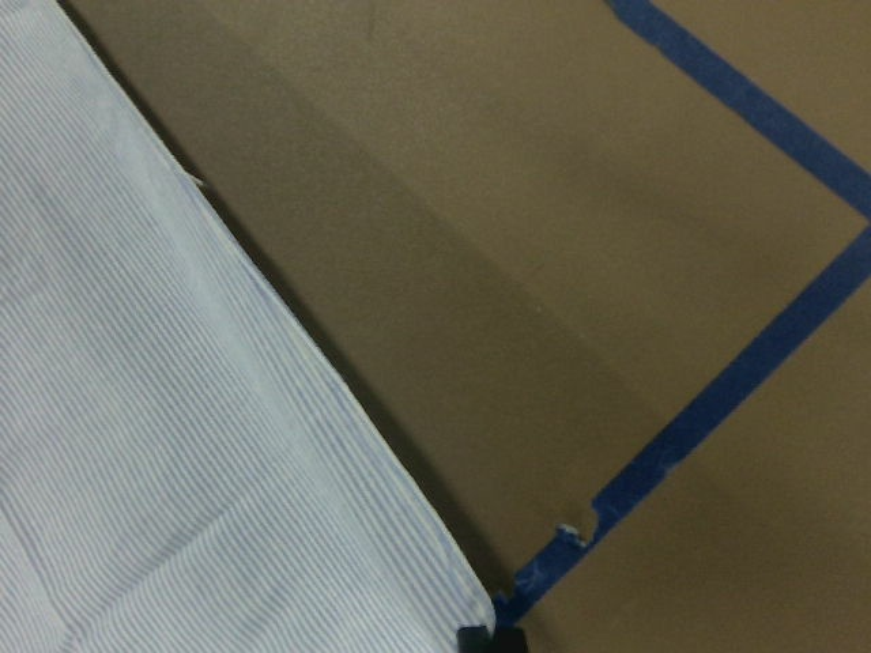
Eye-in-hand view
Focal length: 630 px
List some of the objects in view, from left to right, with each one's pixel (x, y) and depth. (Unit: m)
blue tape: [848, 180], 0.182 m
blue tape: [851, 268], 0.181 m

